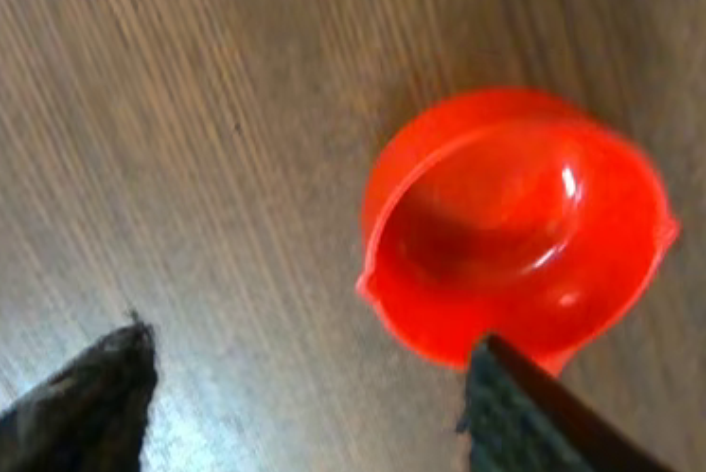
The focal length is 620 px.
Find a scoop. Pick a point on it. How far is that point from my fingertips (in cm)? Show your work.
Where the fingertips would meet: pixel (314, 364), depth ~ 9.5 cm
Scoop: pixel (519, 224), depth ~ 14.9 cm
Ahead = object depth - fingertip depth = 14.9 - 9.5 = 5.4 cm
Right of the fingertips ~ 4.9 cm
Down from the fingertips ~ -1.5 cm
Distance = sqrt(ahead**2 + right**2 + down**2) = sqrt(5.4**2 + 4.9**2 + (-1.5)**2) = 7.4 cm
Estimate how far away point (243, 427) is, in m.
0.162
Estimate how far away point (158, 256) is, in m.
0.149
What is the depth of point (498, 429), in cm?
8.5
